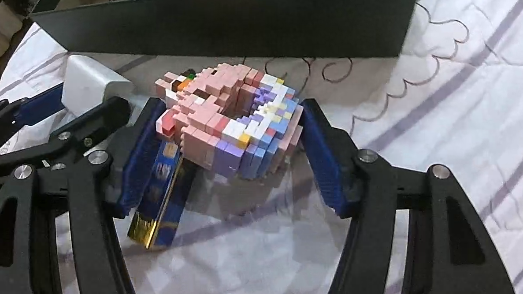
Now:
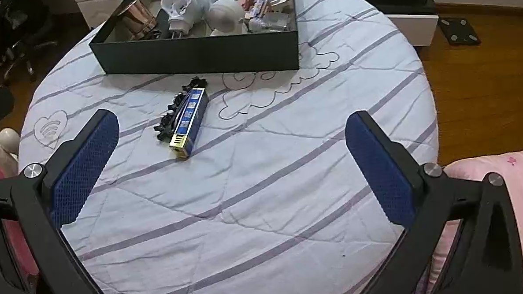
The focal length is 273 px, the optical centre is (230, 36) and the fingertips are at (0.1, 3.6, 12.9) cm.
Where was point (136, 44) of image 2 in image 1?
[86, 10]
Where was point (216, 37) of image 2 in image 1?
out of view
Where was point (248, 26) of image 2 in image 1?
out of view
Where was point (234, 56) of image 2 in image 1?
[268, 22]
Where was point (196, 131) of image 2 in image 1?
[184, 199]
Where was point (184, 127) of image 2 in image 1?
[154, 202]
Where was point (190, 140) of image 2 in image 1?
[168, 223]
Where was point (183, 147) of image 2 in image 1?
[154, 239]
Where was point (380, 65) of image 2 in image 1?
out of view
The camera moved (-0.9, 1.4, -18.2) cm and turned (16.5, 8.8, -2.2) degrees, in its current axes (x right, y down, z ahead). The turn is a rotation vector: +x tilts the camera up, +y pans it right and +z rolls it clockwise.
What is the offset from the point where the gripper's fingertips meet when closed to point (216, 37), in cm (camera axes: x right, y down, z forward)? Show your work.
In image 1: out of view, so can't triangulate
Estimated depth ≈ 30.2 cm
Right of the camera = (x - centre x) × depth / focal length = (216 - 230) × 30.2 / 273 = -1.5 cm
Down from the camera = (y - centre y) × depth / focal length = (37 - 36) × 30.2 / 273 = 0.1 cm
Offset = (right, down, depth) - fingertips = (-1.5, 0.1, 30.2) - (0.1, 3.6, 12.9) = (-1.6, -3.5, 17.3) cm
Is that point where the fingertips would close? no
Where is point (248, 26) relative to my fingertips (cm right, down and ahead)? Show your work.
In image 1: out of view, so can't triangulate
Estimated depth ≈ 38.4 cm
Right of the camera = (x - centre x) × depth / focal length = (248 - 230) × 38.4 / 273 = 2.5 cm
Down from the camera = (y - centre y) × depth / focal length = (26 - 36) × 38.4 / 273 = -1.4 cm
Offset = (right, down, depth) - fingertips = (2.5, -1.4, 38.4) - (0.1, 3.6, 12.9) = (2.4, -5.0, 25.5) cm
Is that point where the fingertips would close? no
